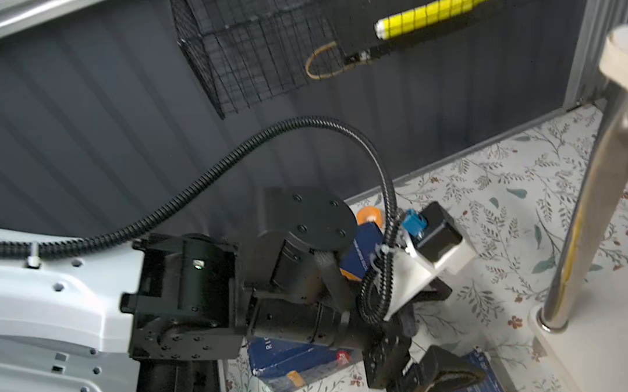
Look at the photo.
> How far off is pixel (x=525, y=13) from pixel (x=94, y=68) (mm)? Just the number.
594
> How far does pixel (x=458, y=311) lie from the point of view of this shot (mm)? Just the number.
479
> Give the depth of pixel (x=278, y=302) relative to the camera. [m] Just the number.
0.292
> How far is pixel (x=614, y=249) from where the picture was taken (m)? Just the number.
0.468
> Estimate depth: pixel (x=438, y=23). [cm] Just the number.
40.9
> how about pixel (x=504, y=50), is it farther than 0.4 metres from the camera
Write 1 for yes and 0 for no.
1
